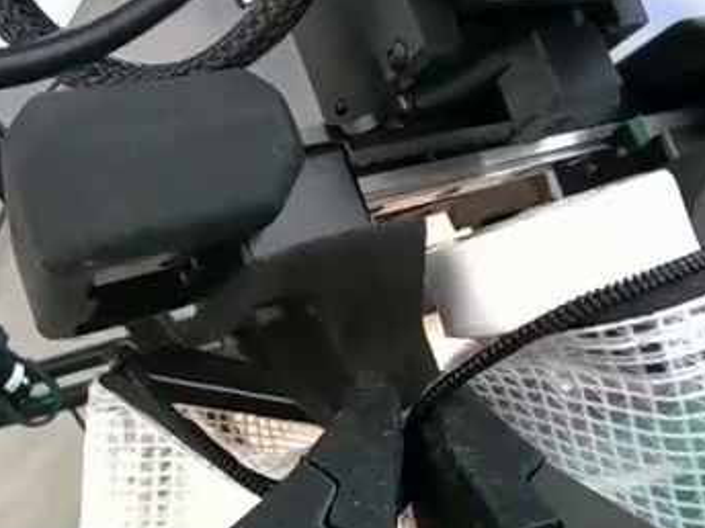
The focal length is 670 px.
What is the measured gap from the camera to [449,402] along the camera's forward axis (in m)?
0.090

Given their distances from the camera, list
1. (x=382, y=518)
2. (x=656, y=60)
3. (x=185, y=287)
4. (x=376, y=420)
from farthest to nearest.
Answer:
(x=656, y=60), (x=185, y=287), (x=376, y=420), (x=382, y=518)

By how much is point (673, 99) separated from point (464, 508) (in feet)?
0.465

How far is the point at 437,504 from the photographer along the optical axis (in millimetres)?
81

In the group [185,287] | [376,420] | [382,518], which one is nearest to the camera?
[382,518]

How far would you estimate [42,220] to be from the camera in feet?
0.280

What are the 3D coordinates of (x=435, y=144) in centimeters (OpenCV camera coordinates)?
(1.7, -2.5, 13.9)

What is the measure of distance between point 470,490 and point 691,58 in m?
0.139

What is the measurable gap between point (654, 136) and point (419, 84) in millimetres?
68

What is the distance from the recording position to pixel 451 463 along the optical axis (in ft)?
0.244

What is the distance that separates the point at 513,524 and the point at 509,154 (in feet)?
0.349

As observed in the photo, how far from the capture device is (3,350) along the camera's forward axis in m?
0.753

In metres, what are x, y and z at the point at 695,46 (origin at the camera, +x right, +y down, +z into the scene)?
(0.082, -0.052, 0.161)

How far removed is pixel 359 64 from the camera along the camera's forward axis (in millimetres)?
136

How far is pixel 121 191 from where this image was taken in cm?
8.8

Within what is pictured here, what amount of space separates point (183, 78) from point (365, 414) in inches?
2.17

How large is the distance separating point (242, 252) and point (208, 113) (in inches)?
0.83

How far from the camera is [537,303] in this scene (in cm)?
13.1

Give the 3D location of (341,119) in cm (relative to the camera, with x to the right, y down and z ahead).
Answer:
(-0.2, -3.1, 14.3)

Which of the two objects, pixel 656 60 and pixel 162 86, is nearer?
pixel 162 86

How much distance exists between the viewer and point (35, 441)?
1990mm

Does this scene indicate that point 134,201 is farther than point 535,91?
No

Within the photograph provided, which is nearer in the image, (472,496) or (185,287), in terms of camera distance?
(472,496)
